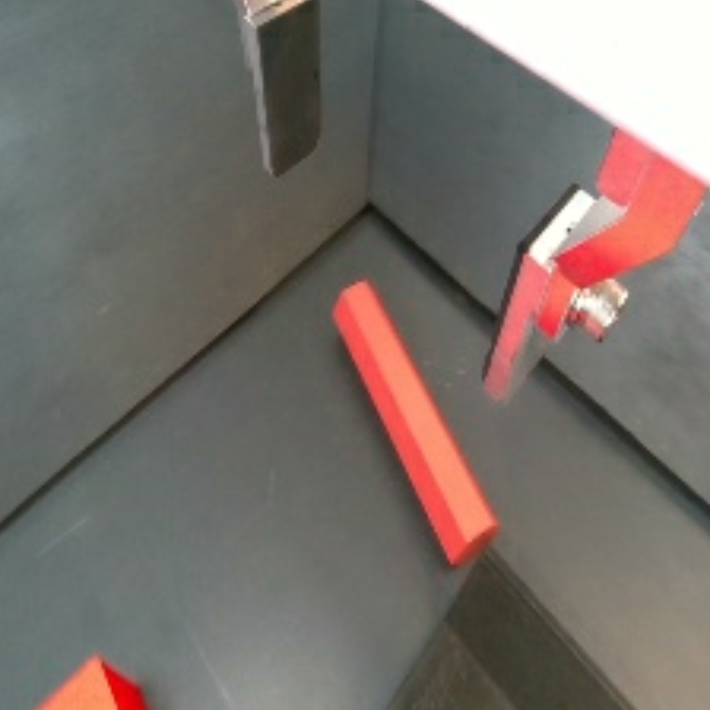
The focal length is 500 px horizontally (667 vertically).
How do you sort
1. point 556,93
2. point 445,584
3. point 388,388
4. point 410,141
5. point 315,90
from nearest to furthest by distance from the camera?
point 315,90, point 445,584, point 388,388, point 556,93, point 410,141

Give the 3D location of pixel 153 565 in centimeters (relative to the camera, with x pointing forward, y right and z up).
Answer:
(28.6, -11.6, -9.1)

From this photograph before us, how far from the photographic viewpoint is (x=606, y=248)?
0.313ft

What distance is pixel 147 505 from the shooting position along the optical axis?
302 mm

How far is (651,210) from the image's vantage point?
87 millimetres

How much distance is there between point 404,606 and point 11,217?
280 millimetres

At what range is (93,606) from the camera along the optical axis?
0.904ft

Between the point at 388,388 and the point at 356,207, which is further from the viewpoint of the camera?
the point at 356,207

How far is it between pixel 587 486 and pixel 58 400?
328mm

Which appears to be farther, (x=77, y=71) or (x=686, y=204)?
(x=77, y=71)

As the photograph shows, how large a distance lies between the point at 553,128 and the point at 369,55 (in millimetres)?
155

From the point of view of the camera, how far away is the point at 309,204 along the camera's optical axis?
0.382 m

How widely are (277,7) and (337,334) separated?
0.228 meters

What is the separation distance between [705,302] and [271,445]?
0.272 m

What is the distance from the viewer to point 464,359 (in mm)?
350

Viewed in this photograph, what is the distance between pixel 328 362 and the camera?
34.9 cm

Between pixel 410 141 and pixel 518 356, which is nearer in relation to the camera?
pixel 518 356

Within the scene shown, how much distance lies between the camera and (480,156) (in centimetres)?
36.2

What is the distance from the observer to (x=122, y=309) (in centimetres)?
31.7

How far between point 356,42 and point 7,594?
36.9 centimetres

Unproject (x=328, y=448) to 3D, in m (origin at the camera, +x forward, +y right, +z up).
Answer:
(0.319, -0.017, -0.045)

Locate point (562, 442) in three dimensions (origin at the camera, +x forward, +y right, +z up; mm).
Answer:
(321, 134, -42)

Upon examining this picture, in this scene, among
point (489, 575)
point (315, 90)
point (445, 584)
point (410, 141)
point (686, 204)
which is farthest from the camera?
point (410, 141)
